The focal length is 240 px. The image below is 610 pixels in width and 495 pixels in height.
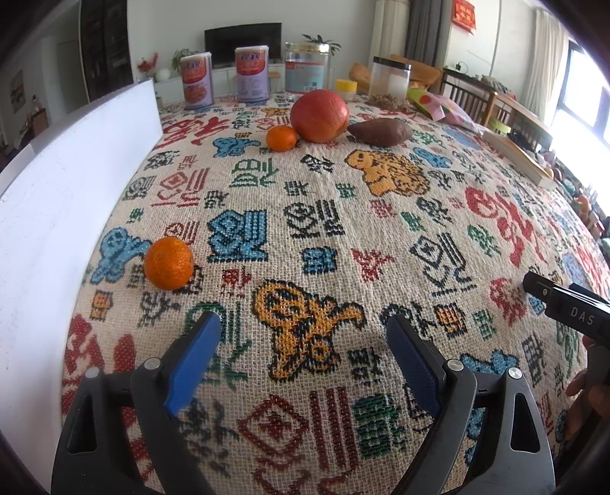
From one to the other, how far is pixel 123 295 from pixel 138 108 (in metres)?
0.24

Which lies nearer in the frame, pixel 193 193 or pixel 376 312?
pixel 376 312

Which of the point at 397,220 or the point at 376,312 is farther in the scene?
the point at 397,220

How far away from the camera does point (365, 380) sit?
100 millimetres

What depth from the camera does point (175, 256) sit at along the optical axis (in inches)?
4.68

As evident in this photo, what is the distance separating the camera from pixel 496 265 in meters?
0.15

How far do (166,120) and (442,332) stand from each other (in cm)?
50.8

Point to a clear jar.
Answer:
(307, 69)

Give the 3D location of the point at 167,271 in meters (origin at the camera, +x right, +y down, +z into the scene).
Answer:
(-0.074, 0.011, 0.115)

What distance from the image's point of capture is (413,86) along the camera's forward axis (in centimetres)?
133.3

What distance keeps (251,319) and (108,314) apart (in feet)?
0.33

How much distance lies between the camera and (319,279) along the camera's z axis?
0.459 feet

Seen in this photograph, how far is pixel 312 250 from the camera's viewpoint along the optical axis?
0.501ft

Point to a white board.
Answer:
(57, 213)

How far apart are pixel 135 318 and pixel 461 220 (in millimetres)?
272

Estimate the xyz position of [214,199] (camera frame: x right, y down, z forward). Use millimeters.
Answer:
(-74, -44, 185)

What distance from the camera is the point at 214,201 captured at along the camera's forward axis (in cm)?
18.4

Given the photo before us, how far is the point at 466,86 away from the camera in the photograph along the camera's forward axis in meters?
1.35

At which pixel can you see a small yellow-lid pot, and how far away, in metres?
[346, 87], 0.394 metres

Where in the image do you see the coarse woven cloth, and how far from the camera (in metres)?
(324, 236), 0.160 metres

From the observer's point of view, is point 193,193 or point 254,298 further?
point 193,193
